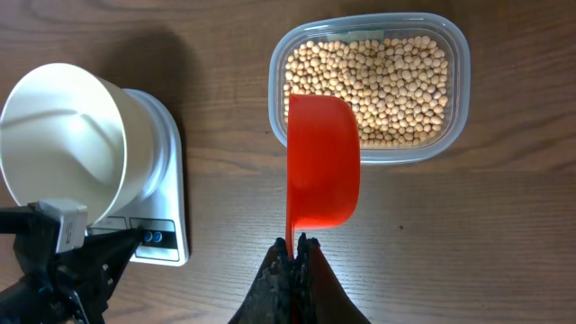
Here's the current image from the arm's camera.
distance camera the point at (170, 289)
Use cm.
38.4
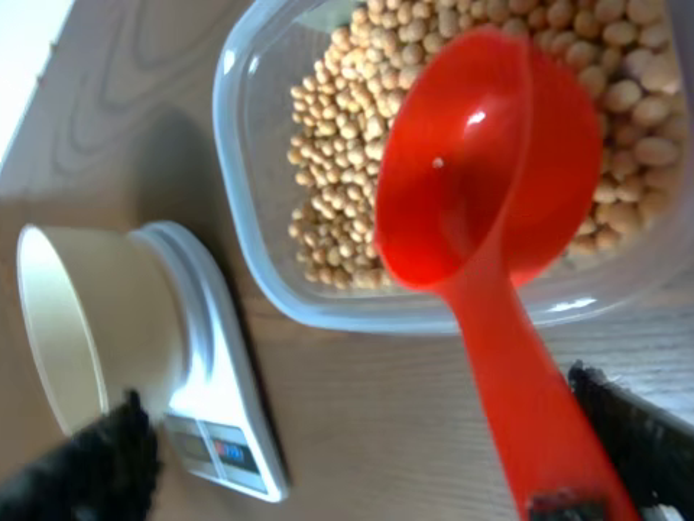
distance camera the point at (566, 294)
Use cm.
11.1
